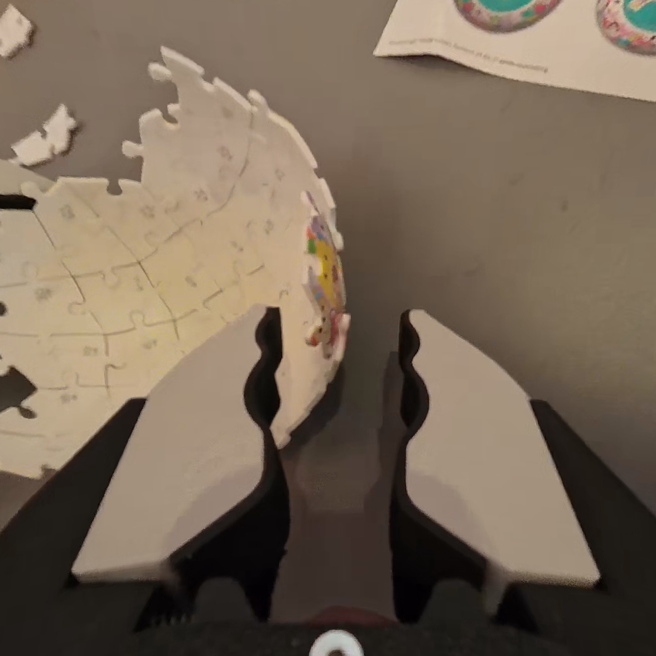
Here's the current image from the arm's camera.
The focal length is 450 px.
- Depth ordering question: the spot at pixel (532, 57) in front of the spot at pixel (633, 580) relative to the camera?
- nope
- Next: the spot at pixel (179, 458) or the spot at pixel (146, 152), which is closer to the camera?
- The spot at pixel (179, 458), it seems.
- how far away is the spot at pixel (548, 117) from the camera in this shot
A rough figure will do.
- It's 17 cm away.
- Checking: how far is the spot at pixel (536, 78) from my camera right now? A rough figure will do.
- Close to 18 cm.
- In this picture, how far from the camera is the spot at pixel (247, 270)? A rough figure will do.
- Estimated at 17 cm.
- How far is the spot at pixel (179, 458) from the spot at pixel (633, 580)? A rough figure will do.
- It's about 7 cm.
